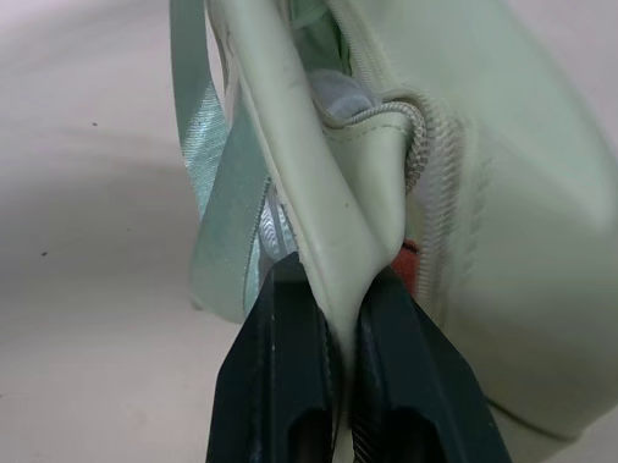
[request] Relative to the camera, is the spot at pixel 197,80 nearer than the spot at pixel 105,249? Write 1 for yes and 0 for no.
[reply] 1
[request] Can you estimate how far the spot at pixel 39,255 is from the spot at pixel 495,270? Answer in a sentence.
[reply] A string stretched from the spot at pixel 495,270 to the spot at pixel 39,255 would measure 24.3 centimeters.
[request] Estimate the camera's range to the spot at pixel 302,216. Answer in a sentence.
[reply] The photo places the spot at pixel 302,216 at a depth of 7.1 centimeters.
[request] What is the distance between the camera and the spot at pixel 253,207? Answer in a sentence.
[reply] The depth of the spot at pixel 253,207 is 11.3 centimeters.
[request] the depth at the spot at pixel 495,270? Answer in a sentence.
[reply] The spot at pixel 495,270 is at a depth of 8.7 centimeters.
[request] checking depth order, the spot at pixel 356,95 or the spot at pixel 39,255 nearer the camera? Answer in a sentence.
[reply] Between the spot at pixel 356,95 and the spot at pixel 39,255, the one closer to the camera is the spot at pixel 356,95.
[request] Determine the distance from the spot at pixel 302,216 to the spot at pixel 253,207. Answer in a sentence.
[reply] The Euclidean distance from the spot at pixel 302,216 to the spot at pixel 253,207 measures 4.4 centimeters.
